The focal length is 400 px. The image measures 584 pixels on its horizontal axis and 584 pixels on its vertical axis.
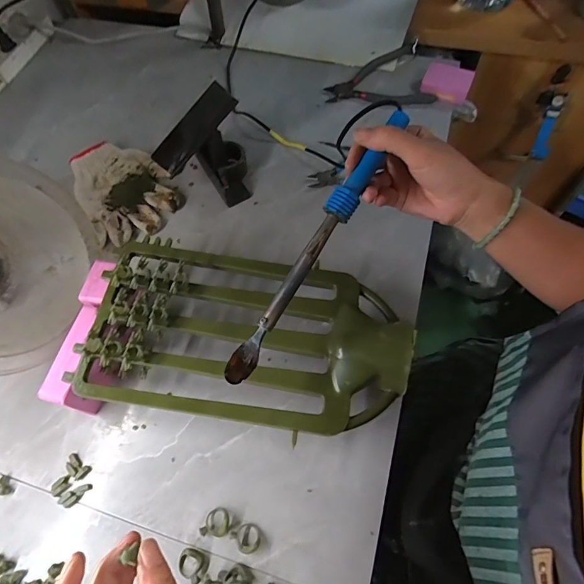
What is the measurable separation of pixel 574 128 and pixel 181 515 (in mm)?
931

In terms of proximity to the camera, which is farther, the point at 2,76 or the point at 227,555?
the point at 2,76

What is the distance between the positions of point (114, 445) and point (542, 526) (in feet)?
1.33

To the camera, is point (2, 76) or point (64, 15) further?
point (64, 15)

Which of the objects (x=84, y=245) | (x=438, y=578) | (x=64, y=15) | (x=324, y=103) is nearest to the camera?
(x=438, y=578)

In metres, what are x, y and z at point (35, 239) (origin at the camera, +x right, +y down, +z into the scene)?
(-0.321, -0.066, 0.499)

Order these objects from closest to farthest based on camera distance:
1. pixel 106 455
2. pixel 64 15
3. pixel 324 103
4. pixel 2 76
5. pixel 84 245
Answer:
pixel 106 455, pixel 84 245, pixel 324 103, pixel 2 76, pixel 64 15

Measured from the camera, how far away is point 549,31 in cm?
69.4

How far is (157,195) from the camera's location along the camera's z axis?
1.961 feet

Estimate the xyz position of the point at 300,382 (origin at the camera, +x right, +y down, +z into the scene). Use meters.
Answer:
(0.009, 0.092, 0.406)

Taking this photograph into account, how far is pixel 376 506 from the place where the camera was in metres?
0.40

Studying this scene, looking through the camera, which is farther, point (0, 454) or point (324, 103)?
point (324, 103)

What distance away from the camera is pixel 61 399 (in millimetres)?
405

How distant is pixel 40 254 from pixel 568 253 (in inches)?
23.66

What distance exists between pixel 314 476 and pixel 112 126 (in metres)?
0.69

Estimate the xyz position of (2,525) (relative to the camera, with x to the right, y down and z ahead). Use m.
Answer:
(-0.300, 0.243, 0.415)

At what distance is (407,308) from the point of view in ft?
1.66

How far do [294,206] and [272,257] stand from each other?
8.5 centimetres

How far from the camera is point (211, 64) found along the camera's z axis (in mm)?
785

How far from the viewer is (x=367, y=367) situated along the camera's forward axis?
1.315 feet

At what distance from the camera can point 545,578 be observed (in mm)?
236

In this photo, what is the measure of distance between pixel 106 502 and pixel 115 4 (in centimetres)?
96.2

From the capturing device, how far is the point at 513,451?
311mm
